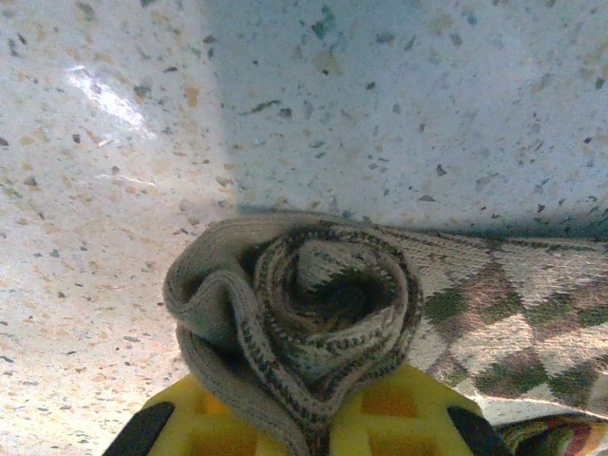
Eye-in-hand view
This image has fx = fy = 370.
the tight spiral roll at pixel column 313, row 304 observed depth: 8.1 cm
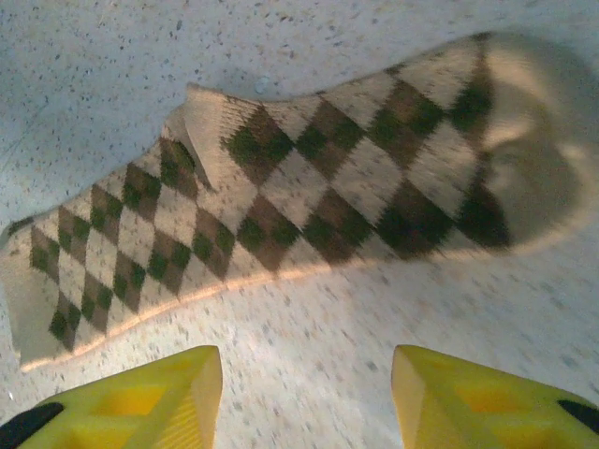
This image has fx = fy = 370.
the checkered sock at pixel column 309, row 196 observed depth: 15.5 cm
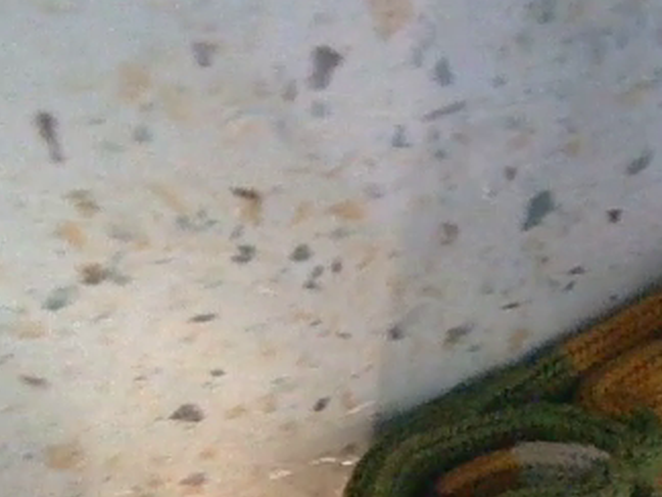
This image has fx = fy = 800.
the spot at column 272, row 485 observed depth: 8.7 cm
